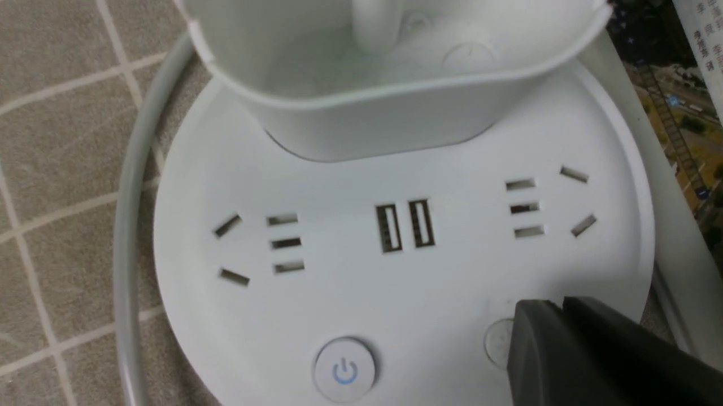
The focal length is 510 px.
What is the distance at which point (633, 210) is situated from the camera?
13.5cm

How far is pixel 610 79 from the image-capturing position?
0.159 meters

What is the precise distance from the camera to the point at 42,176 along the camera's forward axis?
16.5cm

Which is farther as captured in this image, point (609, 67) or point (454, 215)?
point (609, 67)

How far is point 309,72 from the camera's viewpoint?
13.7cm

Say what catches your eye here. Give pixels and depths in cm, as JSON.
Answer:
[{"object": "plain round button", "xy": [498, 341], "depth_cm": 12.9}, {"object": "power button", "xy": [344, 370], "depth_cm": 12.8}]

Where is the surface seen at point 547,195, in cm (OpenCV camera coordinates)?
(4.8, -0.4, 13.5)

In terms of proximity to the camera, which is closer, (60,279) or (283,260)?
(283,260)

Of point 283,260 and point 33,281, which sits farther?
point 33,281

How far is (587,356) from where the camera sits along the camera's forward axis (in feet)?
0.304

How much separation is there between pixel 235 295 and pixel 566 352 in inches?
3.12

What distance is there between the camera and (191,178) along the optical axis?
0.443ft

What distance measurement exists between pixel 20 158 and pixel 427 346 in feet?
0.465

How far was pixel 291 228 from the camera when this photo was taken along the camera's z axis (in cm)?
13.3

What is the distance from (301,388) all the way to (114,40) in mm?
127

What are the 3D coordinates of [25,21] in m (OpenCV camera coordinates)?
(-0.112, -0.062, 0.169)

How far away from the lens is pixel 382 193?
5.28 inches

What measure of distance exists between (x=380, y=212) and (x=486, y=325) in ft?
0.130
